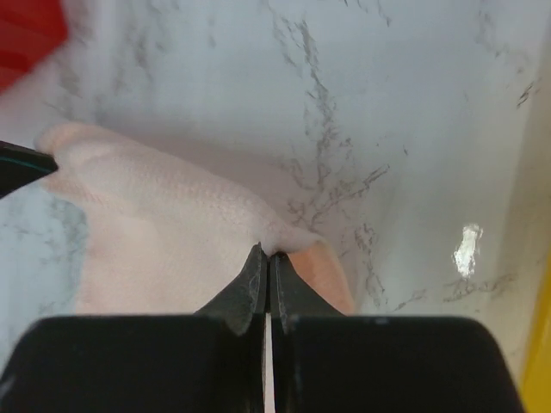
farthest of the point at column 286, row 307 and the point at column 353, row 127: the point at column 353, row 127
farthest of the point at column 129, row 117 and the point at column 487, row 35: the point at column 129, row 117
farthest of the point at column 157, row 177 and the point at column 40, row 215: the point at column 40, row 215
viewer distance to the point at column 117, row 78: 0.298 m
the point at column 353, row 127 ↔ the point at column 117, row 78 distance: 0.217 m
